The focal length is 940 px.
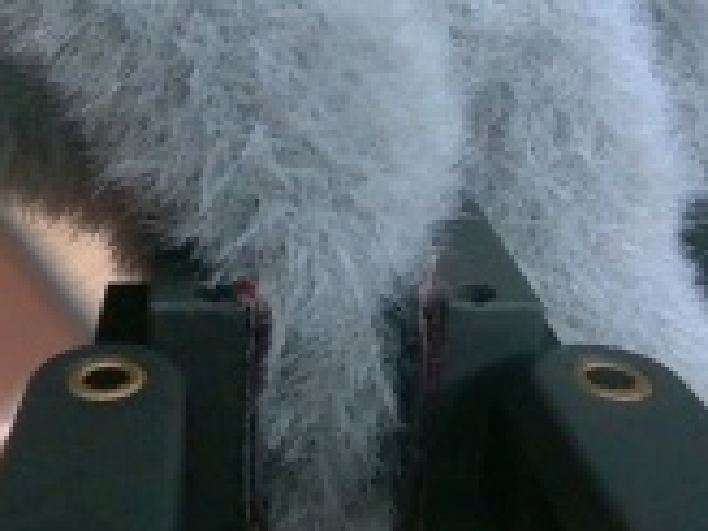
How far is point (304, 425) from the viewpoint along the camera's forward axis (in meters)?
0.085

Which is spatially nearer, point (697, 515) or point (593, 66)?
point (697, 515)

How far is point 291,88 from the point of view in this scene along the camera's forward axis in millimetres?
80

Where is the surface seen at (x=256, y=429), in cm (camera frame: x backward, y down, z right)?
(-8.5, 1.5, -0.9)

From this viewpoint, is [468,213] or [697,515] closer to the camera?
[697,515]

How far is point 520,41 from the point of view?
0.091 meters

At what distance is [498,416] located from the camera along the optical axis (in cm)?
8.0

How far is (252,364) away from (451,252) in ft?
0.067

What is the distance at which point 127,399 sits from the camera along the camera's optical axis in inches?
2.67

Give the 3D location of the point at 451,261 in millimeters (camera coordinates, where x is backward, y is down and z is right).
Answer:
(-85, 0, 8)

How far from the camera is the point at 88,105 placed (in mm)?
82

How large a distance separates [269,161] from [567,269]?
33 mm

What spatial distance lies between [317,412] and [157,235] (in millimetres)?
22

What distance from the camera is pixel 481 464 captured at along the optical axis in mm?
83

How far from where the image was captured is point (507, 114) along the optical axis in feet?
0.302

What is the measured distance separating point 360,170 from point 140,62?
21 mm

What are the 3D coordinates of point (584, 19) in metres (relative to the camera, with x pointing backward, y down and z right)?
(-0.092, -0.024, 0.022)

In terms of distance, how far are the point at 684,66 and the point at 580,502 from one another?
0.210 feet

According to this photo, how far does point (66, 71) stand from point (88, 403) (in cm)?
3.1

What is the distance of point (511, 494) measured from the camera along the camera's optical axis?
79mm

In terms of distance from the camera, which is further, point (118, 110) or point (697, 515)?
point (118, 110)
